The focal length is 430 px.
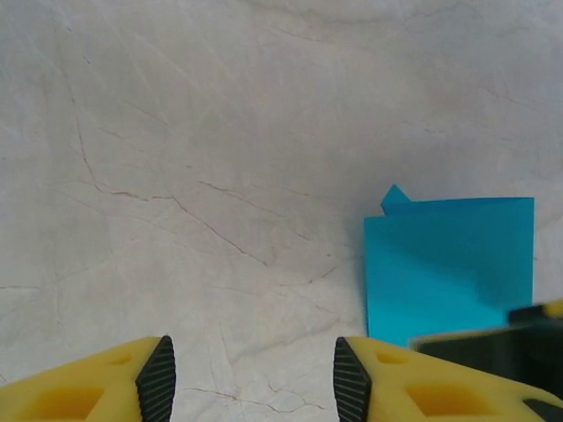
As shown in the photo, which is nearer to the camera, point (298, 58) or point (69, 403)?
point (69, 403)

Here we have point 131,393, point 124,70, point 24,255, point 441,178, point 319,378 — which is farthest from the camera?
point 441,178

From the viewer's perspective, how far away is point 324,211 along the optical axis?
241 mm

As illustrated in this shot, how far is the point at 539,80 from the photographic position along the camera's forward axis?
33.4 centimetres

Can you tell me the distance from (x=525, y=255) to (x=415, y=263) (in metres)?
0.07

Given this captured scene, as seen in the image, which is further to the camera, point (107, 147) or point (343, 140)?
point (343, 140)

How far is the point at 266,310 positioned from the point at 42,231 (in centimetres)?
11.4

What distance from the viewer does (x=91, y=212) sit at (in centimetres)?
18.6

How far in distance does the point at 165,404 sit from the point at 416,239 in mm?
187

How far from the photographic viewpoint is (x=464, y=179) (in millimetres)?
291

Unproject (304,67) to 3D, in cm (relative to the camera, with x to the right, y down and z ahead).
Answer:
(1.3, -8.2, 24.2)

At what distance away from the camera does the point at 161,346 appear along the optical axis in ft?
0.27

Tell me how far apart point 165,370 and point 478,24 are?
0.32 metres

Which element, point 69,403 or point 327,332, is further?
point 327,332

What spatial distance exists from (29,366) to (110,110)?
11.8cm

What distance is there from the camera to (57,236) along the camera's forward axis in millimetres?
180

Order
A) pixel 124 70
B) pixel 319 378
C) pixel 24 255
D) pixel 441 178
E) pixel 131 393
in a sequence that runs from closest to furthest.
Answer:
pixel 131 393, pixel 24 255, pixel 124 70, pixel 319 378, pixel 441 178

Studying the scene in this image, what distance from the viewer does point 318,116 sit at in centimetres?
24.4

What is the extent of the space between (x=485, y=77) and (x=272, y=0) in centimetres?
16.8

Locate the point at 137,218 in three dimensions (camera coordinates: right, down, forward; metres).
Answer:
(-0.068, 0.003, 0.196)

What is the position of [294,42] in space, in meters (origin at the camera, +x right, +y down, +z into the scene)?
(0.007, -0.096, 0.240)

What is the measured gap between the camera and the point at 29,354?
0.564ft

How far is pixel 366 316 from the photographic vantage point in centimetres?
24.7
